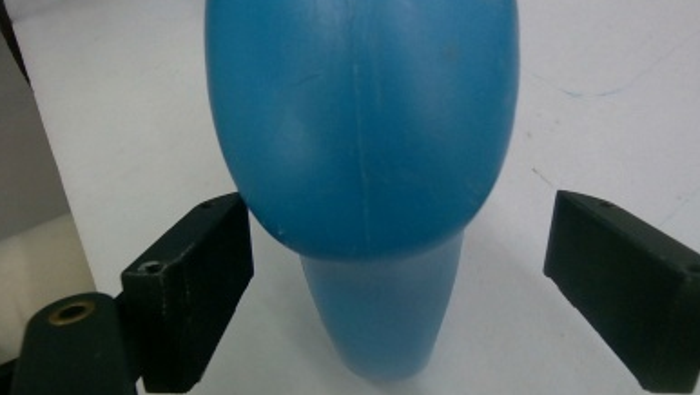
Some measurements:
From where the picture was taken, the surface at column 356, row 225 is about 6 centimeters away.
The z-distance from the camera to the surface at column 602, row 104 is 25 centimeters.
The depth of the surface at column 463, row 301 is 19 centimeters.
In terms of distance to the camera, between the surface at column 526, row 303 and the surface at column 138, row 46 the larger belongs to the surface at column 138, row 46.
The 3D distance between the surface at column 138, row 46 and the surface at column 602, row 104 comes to 36 centimeters.
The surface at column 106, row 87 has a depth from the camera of 31 centimeters.
